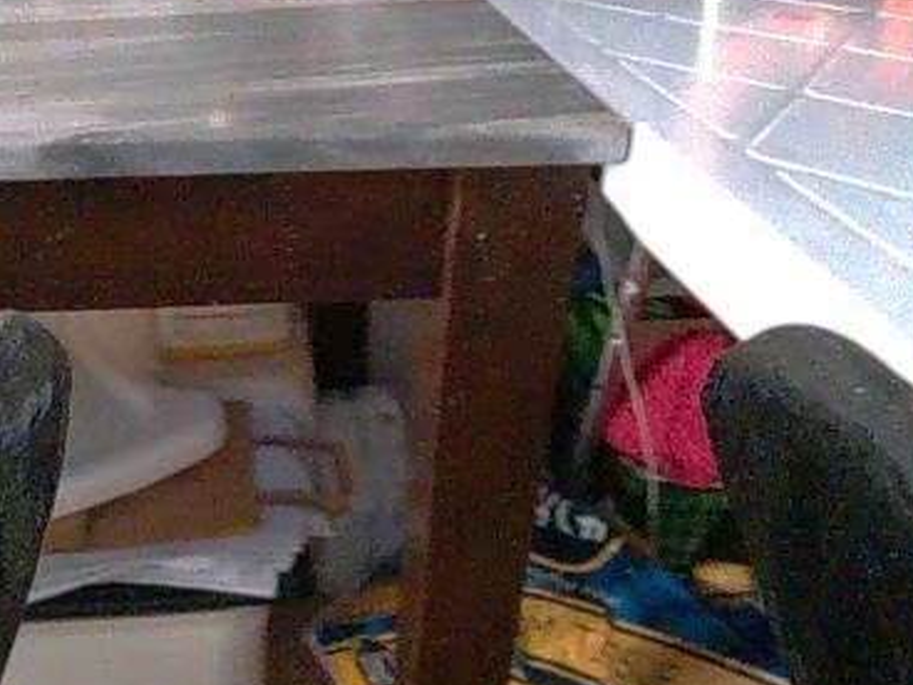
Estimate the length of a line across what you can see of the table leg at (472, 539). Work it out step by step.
Actual size ≈ 6.4 cm
Edges: (415, 530), (528, 548)
Size in pixels = sqrt((528 - 415)^2 + (548 - 530)^2) = 114 px
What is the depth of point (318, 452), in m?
0.944
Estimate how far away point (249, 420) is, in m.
0.965
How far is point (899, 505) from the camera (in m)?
0.070
